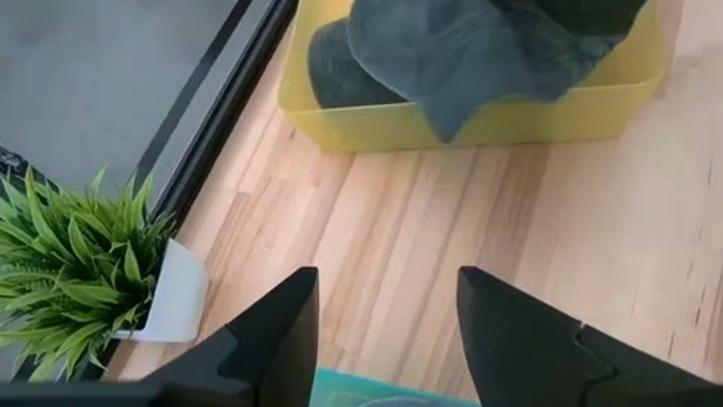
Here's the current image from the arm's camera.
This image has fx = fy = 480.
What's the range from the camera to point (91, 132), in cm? 178 centimeters.
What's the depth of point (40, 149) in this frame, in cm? 180 centimeters.
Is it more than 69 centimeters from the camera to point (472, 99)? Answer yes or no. No.
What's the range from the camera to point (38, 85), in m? 2.00 meters.
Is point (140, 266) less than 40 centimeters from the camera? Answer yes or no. Yes.
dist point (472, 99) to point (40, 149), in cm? 201 centimeters.
